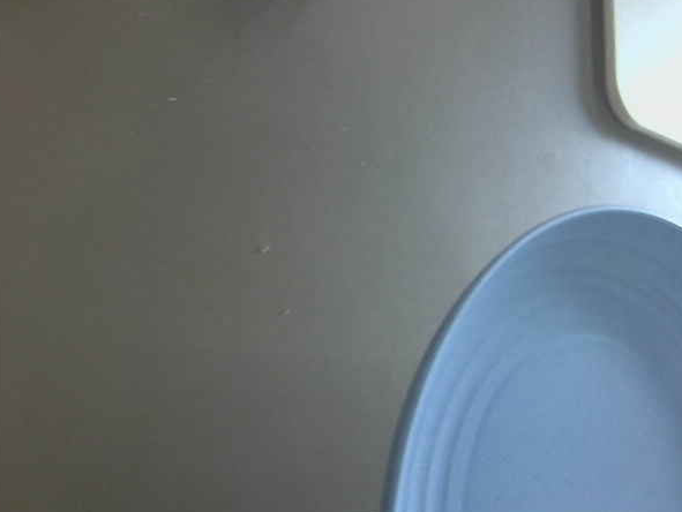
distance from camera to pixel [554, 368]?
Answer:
20.2cm
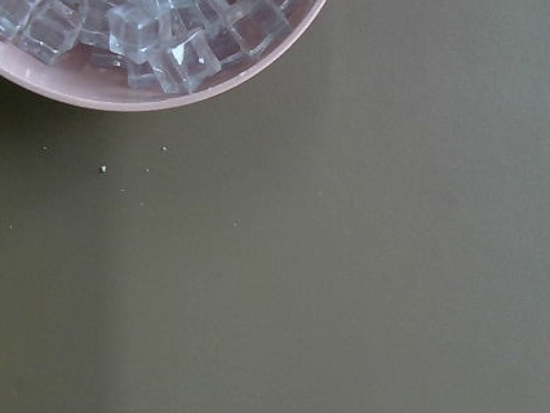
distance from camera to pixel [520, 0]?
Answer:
35.4cm
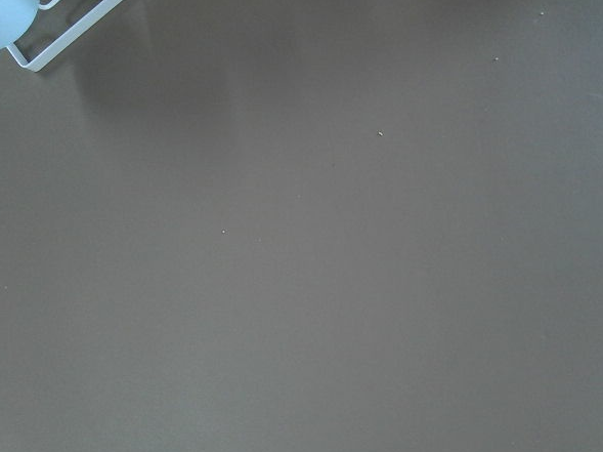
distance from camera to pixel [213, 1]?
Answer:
37.3cm
